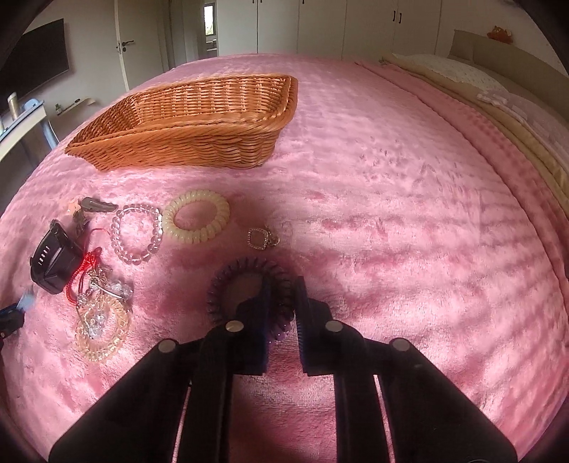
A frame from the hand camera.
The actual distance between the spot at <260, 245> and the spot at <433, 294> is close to 130 mm.
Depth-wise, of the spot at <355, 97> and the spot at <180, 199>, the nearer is the spot at <180, 199>.
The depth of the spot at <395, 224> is 165 mm.
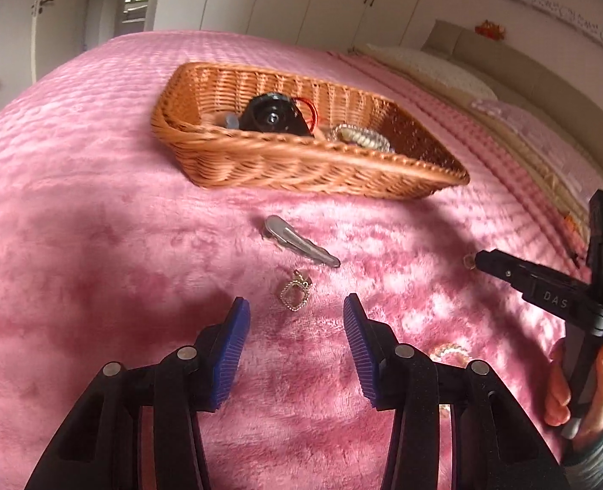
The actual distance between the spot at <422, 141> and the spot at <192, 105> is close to 262 mm.
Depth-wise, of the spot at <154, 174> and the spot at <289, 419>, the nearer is the spot at <289, 419>.
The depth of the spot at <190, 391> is 63 mm.
